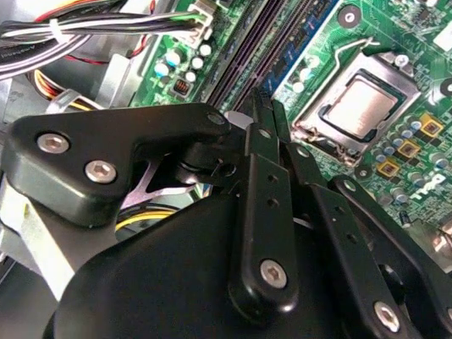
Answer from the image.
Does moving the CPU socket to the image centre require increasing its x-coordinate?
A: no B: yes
A
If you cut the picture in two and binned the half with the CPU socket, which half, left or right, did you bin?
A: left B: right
B
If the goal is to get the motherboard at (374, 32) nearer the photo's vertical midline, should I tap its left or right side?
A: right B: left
A
